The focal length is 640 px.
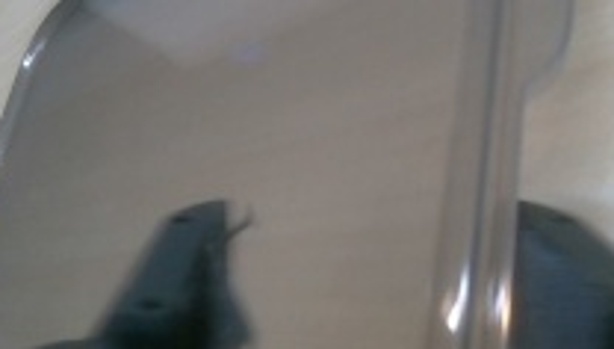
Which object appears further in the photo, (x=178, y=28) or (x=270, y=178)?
(x=178, y=28)

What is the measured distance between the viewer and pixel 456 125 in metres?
0.133

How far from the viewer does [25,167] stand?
1.072 feet

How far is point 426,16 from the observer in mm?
163

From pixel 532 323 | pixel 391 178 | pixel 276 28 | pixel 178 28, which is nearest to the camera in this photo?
pixel 532 323

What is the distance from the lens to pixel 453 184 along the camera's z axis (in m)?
0.125

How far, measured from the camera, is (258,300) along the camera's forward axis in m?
0.169

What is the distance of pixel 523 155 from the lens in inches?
4.33

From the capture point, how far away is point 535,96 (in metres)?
0.114

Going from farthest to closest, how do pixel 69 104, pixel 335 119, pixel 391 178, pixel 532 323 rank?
pixel 69 104 > pixel 335 119 > pixel 391 178 > pixel 532 323

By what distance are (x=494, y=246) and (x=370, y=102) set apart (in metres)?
0.069

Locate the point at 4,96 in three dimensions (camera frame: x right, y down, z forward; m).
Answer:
(-0.187, -0.048, 0.399)

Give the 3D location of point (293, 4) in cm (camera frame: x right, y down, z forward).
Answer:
(-0.4, -5.3, 20.6)

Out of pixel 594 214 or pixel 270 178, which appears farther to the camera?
pixel 270 178

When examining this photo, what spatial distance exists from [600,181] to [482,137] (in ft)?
0.075

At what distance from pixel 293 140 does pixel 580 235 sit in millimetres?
106

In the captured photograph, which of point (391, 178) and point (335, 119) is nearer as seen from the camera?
point (391, 178)

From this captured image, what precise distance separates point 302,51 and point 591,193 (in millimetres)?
108

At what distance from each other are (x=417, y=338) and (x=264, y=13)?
0.446 ft

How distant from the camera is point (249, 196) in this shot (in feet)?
0.616

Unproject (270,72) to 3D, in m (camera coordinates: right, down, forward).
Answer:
(-0.011, -0.031, 0.202)

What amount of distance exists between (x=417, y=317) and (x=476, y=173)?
0.095ft

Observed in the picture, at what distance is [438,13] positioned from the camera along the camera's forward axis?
157 mm
